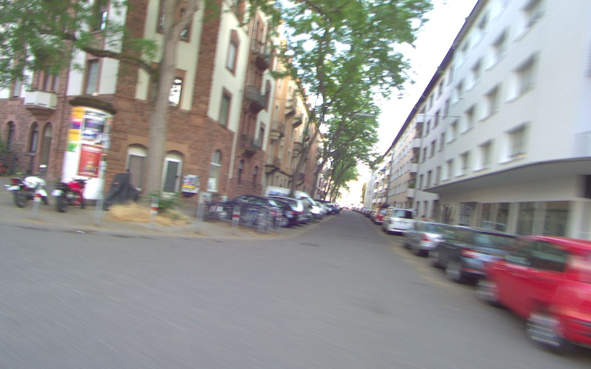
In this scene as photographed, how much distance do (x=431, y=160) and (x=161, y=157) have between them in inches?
1039

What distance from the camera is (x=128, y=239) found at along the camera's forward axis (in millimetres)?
8729

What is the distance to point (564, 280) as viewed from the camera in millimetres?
4610

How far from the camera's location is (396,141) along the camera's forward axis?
225 feet

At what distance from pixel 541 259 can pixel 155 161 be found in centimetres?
1201

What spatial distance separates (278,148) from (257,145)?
410 inches

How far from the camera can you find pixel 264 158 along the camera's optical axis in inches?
1387

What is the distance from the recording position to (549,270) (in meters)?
5.30

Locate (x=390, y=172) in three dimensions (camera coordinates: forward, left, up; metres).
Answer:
(71.25, -19.45, 2.41)

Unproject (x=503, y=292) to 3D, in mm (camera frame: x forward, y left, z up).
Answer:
(6212, -3751, -1885)

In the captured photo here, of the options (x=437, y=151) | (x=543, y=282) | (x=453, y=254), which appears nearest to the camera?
(x=543, y=282)

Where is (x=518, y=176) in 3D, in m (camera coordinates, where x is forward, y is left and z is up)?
(12.43, -7.98, 0.26)

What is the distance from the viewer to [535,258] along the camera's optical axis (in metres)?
5.52

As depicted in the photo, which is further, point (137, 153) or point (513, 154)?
point (137, 153)

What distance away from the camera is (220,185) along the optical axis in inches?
976

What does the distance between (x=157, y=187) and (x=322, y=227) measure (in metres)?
13.9

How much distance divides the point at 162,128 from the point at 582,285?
41.6ft

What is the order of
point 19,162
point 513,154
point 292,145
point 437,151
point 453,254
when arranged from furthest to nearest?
point 292,145 > point 437,151 > point 19,162 > point 513,154 > point 453,254

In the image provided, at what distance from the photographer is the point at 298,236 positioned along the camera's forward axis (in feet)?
53.4

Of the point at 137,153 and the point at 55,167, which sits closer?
the point at 137,153

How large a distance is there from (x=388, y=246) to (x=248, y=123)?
1737 centimetres

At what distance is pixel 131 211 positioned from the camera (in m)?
12.3

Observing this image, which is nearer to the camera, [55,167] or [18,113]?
[55,167]
